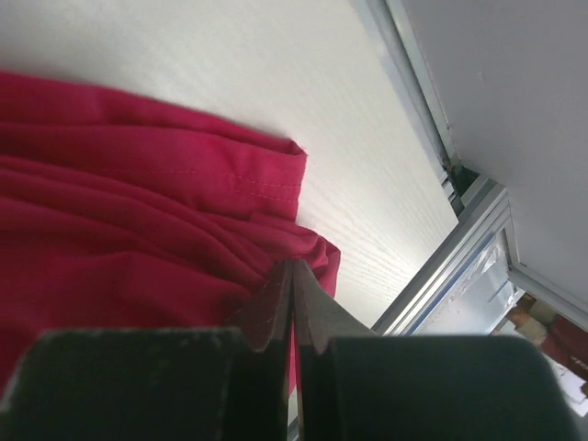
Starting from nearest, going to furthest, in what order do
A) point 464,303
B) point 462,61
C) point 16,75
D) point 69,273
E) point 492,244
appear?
point 16,75 < point 69,273 < point 462,61 < point 492,244 < point 464,303

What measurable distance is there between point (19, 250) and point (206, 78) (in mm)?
76

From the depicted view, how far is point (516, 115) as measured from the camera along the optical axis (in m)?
0.24

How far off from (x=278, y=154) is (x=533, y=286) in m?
0.57

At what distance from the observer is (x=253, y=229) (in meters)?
0.14

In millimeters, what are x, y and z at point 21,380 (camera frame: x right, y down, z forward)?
(-24, 14, 31)

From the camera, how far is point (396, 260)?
286mm

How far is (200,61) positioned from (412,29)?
0.567ft

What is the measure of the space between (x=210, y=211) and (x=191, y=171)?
1.8 centimetres

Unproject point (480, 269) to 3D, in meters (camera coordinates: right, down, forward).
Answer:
(0.228, 0.054, 0.438)

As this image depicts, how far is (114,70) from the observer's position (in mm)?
100

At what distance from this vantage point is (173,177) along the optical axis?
120mm

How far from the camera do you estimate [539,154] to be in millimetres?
258

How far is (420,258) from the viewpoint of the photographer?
0.32m

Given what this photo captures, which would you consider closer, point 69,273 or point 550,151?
point 69,273

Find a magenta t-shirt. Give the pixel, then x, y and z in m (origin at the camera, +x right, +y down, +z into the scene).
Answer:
(138,211), at (-0.050, -0.004, 0.115)

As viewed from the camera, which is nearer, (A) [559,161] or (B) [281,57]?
(B) [281,57]

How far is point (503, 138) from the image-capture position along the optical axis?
0.900 ft
